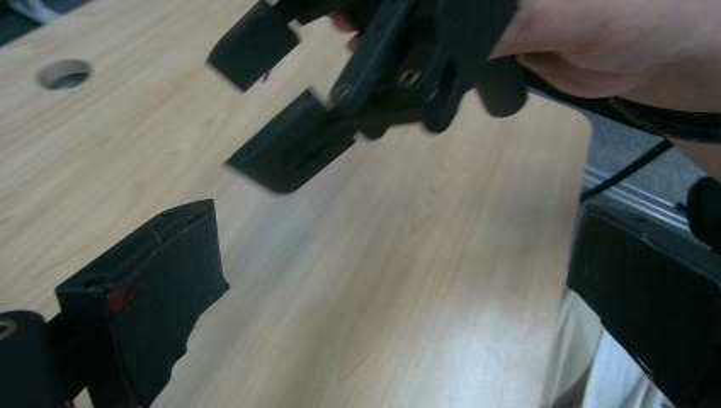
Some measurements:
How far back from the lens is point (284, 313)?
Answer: From the viewpoint of this photo, point (284, 313) is 261 millimetres away.
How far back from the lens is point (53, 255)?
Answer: From the viewpoint of this photo, point (53, 255) is 269 millimetres away.
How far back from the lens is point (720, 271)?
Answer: From the viewpoint of this photo, point (720, 271) is 63 millimetres away.
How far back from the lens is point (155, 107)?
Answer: From the viewpoint of this photo, point (155, 107) is 361 millimetres away.
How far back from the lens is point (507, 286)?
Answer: From the viewpoint of this photo, point (507, 286) is 288 millimetres away.
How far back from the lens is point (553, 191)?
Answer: From the viewpoint of this photo, point (553, 191) is 348 millimetres away.
